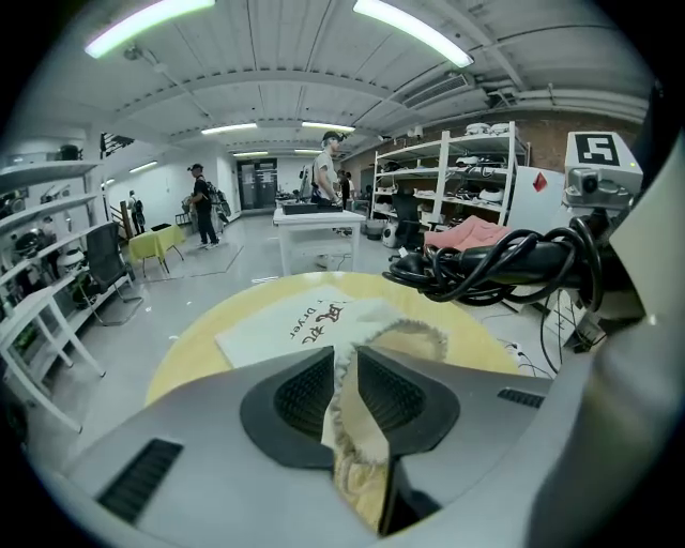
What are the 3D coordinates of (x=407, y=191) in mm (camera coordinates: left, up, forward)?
(-981, 1233, 2286)

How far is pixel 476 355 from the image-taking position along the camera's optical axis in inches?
8.76

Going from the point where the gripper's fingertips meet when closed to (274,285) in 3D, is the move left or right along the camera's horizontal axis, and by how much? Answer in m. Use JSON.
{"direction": "left", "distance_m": 0.201}

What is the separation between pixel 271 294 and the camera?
389mm

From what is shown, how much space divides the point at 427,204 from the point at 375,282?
3021 mm

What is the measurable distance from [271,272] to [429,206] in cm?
294.0

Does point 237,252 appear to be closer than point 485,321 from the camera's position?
No

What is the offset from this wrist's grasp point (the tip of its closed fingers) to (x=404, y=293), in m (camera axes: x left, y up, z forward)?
(-0.146, -0.008, 0.290)

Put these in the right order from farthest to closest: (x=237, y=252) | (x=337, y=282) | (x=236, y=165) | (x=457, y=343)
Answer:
1. (x=236, y=165)
2. (x=237, y=252)
3. (x=337, y=282)
4. (x=457, y=343)

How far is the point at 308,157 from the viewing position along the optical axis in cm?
536.7

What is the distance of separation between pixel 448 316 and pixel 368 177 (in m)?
5.35

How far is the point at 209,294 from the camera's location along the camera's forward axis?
1525mm

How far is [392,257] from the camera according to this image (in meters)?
2.58

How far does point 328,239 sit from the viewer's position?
1308 mm

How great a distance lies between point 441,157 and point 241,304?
9.617 feet

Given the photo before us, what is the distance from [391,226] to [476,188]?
1.73 metres

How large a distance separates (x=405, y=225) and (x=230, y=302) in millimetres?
2136

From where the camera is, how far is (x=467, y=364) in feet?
0.70

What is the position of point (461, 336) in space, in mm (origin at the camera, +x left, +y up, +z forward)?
(-233, -133, 266)

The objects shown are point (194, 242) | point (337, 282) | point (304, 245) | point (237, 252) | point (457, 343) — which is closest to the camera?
point (457, 343)

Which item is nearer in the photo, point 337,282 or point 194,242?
point 337,282

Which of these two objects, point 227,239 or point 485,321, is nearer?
point 485,321

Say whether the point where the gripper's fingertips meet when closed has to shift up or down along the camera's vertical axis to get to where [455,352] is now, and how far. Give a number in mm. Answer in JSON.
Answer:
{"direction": "down", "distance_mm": 96}

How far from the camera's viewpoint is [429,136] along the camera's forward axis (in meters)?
2.59

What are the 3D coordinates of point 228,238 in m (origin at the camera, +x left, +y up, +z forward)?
(2.866, 0.786, 3.465)

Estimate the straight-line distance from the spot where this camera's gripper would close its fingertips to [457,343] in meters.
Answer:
0.27

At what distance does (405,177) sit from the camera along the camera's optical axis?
3268mm
